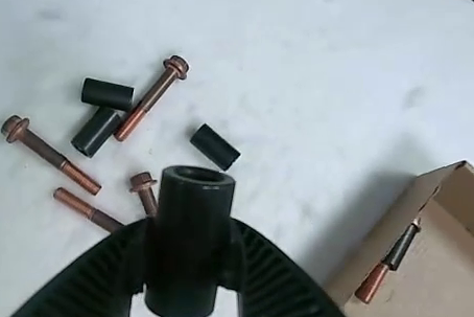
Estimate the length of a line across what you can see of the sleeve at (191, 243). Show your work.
True size ≈ 2.4 cm
Opposite edges: (146, 242), (240, 245)
Size in the image = √((240 - 146)² + (245 - 242)²) = 94 px
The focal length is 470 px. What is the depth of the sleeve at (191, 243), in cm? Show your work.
Depth = focal length × true size / size in the image = 470 × 2.4 / 94 = 12.0 cm
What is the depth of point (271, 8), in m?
0.366
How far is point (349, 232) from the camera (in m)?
0.336
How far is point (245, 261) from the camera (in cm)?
10.9
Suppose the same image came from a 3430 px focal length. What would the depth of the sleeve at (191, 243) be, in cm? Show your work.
Depth = focal length × true size / size in the image = 3430 × 2.4 / 94 = 87.6 cm
